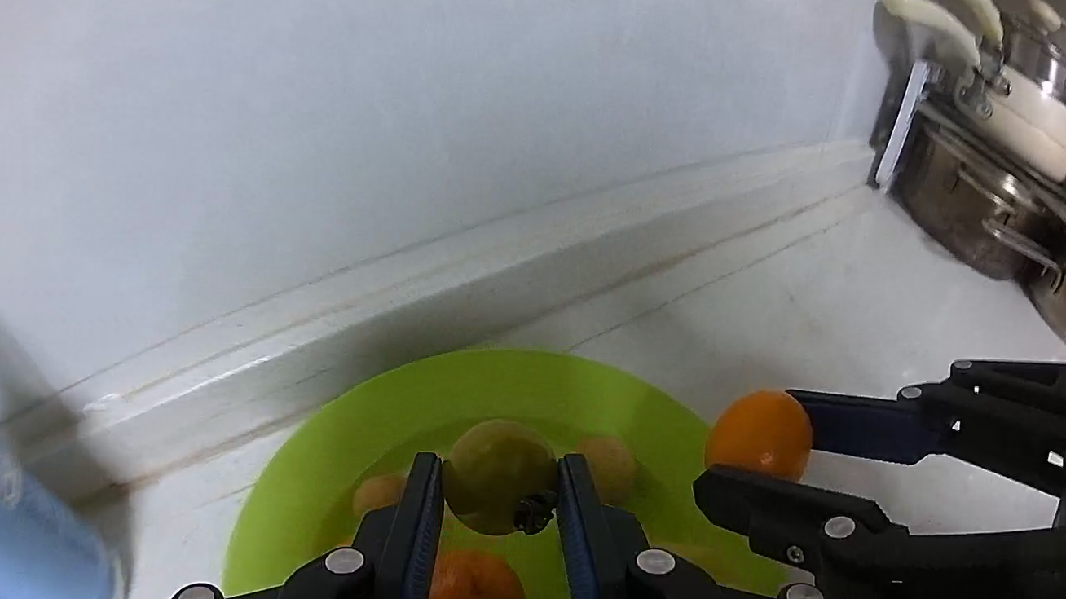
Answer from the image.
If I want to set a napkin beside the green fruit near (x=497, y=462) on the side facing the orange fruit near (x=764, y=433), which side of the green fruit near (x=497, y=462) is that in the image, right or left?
Right
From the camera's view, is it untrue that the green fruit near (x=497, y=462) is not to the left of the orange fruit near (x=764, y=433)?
Yes
